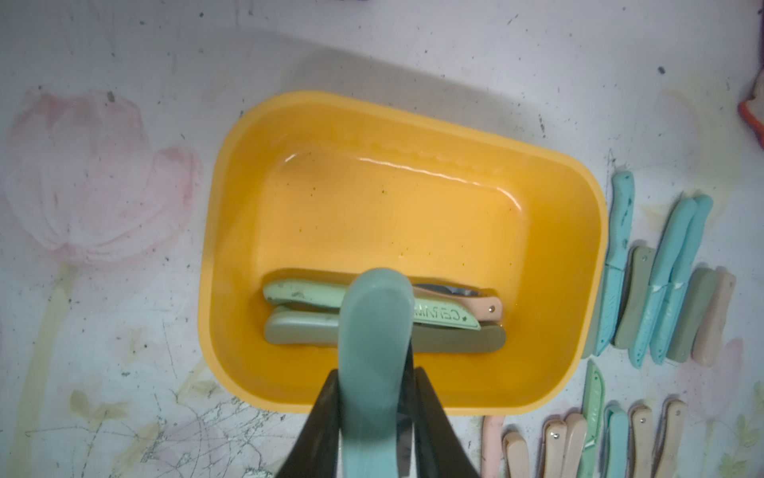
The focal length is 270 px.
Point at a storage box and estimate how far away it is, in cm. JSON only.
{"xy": [372, 198], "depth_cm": 20.8}
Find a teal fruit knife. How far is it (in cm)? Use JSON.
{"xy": [374, 326], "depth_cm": 8.5}
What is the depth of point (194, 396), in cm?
20.2
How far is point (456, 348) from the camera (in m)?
0.218
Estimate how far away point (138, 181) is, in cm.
18.0
